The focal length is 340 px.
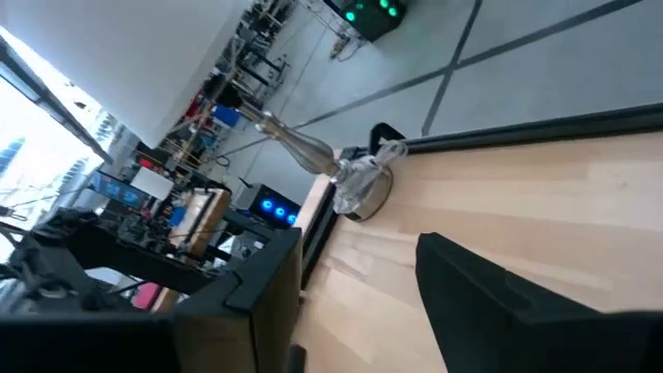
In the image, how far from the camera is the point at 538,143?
40.7cm

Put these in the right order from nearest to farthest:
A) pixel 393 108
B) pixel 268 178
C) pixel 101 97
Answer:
1. pixel 101 97
2. pixel 393 108
3. pixel 268 178

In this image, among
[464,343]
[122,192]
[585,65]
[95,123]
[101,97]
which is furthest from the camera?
[95,123]

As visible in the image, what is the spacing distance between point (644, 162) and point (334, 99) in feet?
11.631

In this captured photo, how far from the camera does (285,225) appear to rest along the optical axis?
8.379 ft

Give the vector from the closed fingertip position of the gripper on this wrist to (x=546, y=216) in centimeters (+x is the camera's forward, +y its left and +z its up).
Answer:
(24.7, -22.0, -1.6)

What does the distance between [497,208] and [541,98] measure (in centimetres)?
139.2

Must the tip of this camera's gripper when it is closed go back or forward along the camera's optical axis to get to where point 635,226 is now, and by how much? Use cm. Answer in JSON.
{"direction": "forward", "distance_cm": 18.1}

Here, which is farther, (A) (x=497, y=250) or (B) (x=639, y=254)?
(A) (x=497, y=250)

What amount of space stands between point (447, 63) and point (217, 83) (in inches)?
83.93

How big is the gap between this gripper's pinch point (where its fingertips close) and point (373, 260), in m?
0.453

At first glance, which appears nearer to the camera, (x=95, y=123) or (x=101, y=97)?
(x=101, y=97)

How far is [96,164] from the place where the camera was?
14.991 ft

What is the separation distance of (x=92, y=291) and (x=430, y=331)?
0.376m

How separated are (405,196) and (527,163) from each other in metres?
0.198

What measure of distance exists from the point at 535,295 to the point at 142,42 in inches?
16.83

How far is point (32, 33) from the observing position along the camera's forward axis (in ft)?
1.172

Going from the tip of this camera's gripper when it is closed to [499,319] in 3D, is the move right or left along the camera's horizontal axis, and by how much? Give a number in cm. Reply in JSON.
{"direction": "right", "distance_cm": 2.0}

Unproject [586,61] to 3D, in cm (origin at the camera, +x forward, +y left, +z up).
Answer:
(142.1, -109.7, 52.1)

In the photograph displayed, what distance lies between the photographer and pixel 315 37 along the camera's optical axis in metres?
5.792

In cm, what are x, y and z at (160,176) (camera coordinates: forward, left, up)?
(256.8, 130.4, 5.5)

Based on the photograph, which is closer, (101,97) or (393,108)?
(101,97)

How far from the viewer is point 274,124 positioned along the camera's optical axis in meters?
0.550

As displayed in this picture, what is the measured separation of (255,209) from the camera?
2478 mm

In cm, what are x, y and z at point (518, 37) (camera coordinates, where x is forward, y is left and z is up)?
(182.9, -103.5, 80.1)

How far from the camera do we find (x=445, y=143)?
0.528 metres

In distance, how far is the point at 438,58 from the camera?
2.401m
